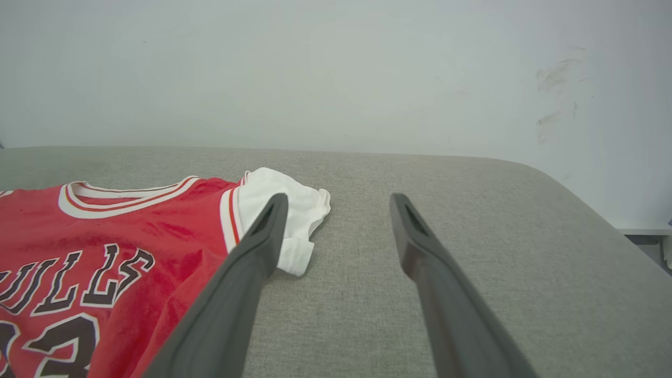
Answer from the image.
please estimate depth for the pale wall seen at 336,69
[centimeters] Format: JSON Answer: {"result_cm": 51.6}
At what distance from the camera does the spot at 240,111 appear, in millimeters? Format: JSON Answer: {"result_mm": 571}
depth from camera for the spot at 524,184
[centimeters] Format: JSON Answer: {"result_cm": 35.8}
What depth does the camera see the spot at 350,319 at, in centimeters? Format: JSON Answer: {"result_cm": 18.5}
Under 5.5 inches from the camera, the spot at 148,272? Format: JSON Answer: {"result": false}
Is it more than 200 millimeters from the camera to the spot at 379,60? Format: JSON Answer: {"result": true}
